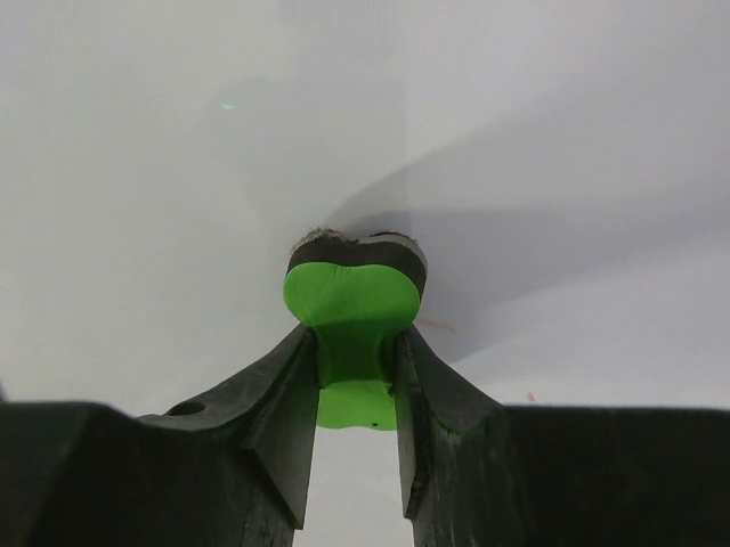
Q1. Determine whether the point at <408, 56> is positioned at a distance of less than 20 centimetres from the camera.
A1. yes

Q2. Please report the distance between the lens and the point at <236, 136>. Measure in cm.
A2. 14.5 centimetres

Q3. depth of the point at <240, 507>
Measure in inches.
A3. 2.5 inches

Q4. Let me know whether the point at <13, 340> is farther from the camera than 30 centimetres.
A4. no

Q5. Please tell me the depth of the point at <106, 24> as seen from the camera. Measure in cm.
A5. 13.2 centimetres

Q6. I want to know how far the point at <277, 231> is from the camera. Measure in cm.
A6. 16.2 centimetres

